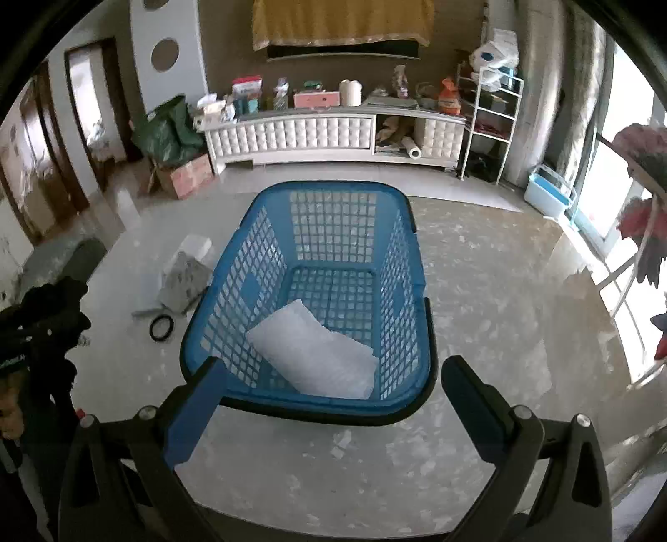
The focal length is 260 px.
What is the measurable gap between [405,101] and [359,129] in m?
0.334

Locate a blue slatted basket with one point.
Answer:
(334, 225)

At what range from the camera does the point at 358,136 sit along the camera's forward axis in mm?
1371

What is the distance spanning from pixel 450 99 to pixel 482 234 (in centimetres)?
127.2

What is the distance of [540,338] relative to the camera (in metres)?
0.268

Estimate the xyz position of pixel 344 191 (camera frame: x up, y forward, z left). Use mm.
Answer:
(109, 293, -11)

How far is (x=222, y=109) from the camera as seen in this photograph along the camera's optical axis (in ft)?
3.895

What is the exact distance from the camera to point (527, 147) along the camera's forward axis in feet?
3.749

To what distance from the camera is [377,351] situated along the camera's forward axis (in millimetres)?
271

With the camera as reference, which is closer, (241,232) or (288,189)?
(241,232)

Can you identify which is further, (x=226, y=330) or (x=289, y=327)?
(x=289, y=327)

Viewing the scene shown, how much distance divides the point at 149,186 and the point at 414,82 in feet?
6.760

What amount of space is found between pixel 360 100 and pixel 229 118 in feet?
2.623

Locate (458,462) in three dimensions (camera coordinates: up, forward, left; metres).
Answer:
(-0.178, 0.186, -0.122)

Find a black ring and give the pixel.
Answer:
[161,327]

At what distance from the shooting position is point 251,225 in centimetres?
24.5

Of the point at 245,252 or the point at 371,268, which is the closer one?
the point at 245,252

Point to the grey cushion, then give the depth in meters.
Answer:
(184, 284), 0.333 meters

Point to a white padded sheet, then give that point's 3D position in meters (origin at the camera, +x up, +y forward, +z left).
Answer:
(313, 359), at (-0.063, 0.208, 0.019)

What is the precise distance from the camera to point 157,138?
1.056 metres

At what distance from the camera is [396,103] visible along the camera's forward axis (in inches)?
47.30
